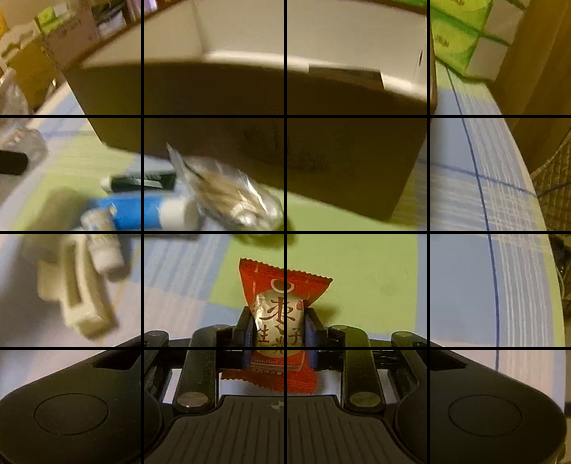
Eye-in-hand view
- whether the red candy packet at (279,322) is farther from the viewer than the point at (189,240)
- nope
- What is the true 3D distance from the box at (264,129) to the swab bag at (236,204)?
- approx. 5.6 cm
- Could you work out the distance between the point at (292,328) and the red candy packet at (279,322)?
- approx. 0.6 cm
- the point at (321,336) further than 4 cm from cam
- yep
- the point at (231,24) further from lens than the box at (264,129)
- yep
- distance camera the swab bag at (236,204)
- approx. 20.4 cm
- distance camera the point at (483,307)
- approx. 18.5 cm
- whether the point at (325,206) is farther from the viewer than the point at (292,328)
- yep
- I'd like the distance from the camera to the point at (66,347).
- approx. 17.4 cm
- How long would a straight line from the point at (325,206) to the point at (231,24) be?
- approx. 33.4 cm
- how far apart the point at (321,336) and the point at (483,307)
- approx. 16.7 cm
